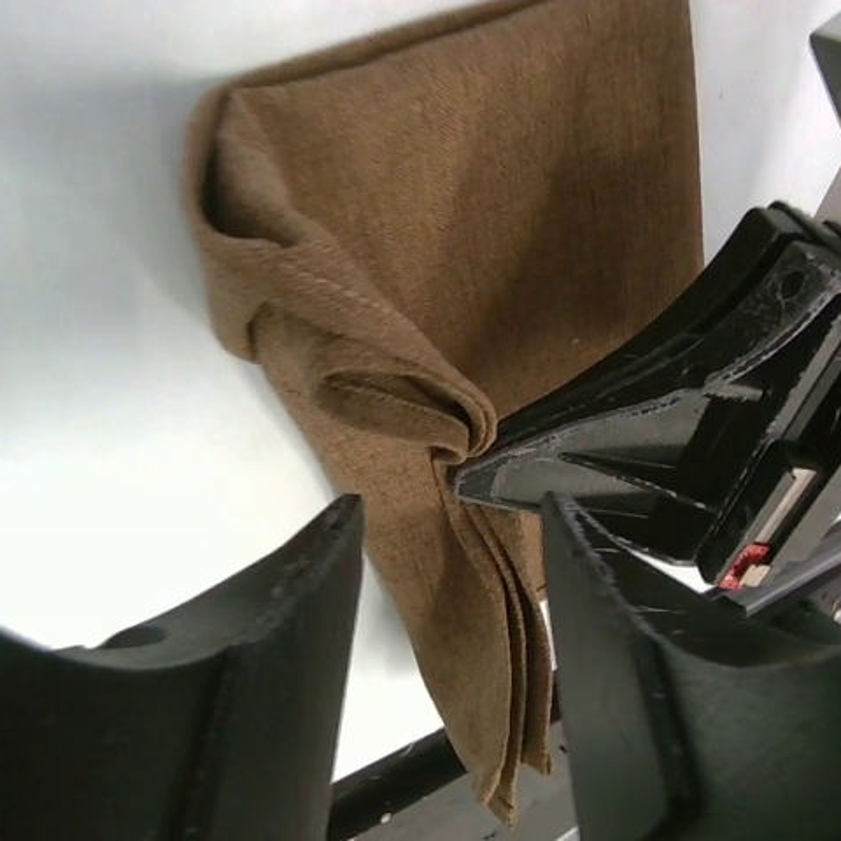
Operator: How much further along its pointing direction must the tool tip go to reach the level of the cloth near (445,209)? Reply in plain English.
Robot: The cloth: 9.7 cm.
